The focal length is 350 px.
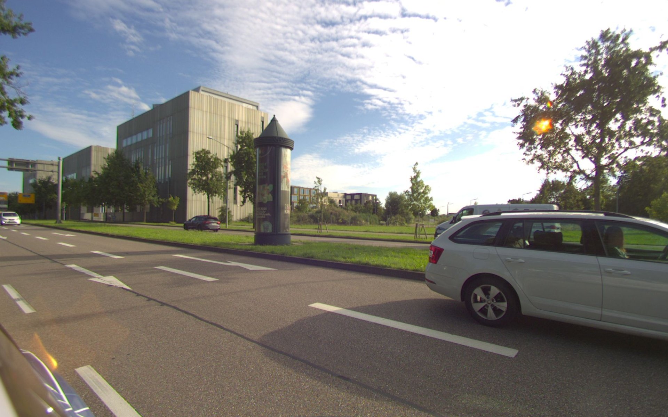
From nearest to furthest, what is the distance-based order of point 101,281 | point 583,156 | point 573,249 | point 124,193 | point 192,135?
point 573,249 → point 101,281 → point 583,156 → point 124,193 → point 192,135

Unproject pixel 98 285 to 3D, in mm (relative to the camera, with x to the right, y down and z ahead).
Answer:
(-4709, 1548, 7092)

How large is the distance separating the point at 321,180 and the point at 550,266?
27.0 metres

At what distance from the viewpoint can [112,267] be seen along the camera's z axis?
949cm

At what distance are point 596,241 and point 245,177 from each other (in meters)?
33.0

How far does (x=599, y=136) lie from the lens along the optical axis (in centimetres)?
1807

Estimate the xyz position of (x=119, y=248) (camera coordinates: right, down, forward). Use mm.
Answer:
(-9100, 1726, 15055)

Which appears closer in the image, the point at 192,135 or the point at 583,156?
the point at 583,156

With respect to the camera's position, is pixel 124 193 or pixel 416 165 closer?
pixel 416 165

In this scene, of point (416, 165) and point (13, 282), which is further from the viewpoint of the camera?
point (416, 165)

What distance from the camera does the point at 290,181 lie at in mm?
14486

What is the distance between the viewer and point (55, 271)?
894 centimetres

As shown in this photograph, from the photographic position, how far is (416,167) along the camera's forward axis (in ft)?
79.9

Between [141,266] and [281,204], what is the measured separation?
585 cm

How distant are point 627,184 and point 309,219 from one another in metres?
66.5

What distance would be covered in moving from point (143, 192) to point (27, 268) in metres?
49.5

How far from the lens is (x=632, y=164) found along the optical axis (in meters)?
17.0

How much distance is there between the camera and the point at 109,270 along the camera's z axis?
9.03 meters

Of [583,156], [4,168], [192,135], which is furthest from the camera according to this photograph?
[192,135]

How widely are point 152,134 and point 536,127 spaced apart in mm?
73102

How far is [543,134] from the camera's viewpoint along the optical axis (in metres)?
20.7

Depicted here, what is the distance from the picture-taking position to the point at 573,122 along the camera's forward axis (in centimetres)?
1651

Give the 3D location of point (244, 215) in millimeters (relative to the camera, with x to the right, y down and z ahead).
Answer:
(-17285, 1652, 70967)
